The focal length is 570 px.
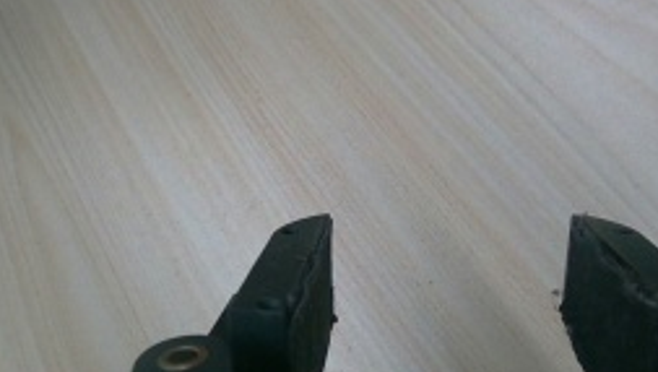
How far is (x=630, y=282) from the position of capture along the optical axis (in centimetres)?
7.2

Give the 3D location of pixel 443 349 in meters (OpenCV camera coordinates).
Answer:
(0.033, 0.047, 0.156)

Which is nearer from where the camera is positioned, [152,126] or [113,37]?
[152,126]

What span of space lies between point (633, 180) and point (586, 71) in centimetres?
3.8

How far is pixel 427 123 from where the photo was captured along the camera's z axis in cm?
18.2

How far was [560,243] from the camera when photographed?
0.156 meters

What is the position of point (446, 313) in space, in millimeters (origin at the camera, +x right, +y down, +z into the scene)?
(34, 37, 160)

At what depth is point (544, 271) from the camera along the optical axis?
0.508ft

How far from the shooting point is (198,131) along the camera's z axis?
0.682ft

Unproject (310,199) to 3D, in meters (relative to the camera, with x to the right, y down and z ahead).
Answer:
(-0.005, 0.004, 0.186)

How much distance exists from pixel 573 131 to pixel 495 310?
60 mm

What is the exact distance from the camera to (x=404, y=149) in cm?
18.1

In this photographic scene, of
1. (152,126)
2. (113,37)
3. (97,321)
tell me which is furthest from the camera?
(113,37)

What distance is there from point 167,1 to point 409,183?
126mm

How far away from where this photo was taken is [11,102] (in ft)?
0.787

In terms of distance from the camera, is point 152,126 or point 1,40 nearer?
point 152,126

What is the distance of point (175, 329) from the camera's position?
0.607 feet

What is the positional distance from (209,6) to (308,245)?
16.0 centimetres

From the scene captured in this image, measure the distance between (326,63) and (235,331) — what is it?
0.463 ft

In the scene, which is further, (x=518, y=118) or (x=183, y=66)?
(x=183, y=66)

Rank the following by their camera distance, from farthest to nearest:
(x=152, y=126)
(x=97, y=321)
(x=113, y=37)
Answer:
(x=113, y=37) → (x=152, y=126) → (x=97, y=321)

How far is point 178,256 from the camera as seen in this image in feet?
0.634

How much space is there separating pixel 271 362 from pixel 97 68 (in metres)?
0.191
